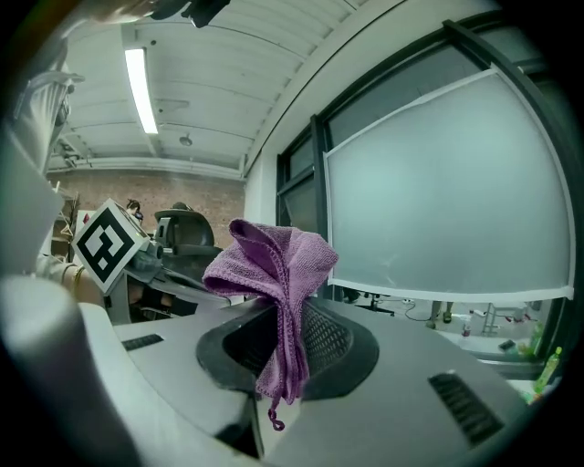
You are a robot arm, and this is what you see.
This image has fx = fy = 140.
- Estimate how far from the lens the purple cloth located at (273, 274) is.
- ~10cm
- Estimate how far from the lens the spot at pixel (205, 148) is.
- ~205cm
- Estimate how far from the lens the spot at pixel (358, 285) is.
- ~95cm
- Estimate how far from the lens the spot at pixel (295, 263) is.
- ~10cm
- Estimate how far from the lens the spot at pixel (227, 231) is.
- ~263cm
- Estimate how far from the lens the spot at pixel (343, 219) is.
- ~110cm
